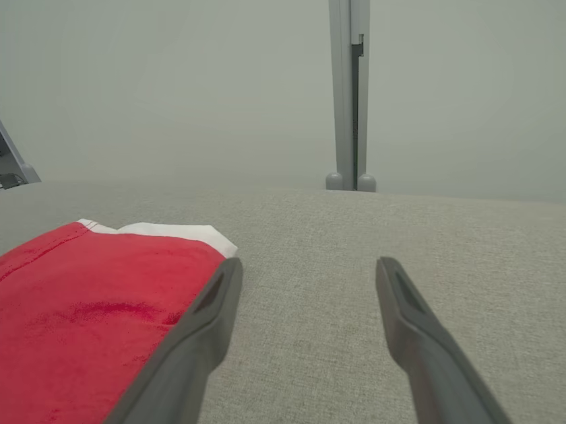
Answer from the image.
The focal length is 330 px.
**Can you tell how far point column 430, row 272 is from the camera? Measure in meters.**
about 0.259 m

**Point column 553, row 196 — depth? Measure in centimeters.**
about 60.6 cm

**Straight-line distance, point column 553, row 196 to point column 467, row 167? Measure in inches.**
about 6.7 in

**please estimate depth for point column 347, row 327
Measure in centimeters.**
about 22.1 cm

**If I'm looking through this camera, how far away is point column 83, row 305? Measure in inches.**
about 8.6 in

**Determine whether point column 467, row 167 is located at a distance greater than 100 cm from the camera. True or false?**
false

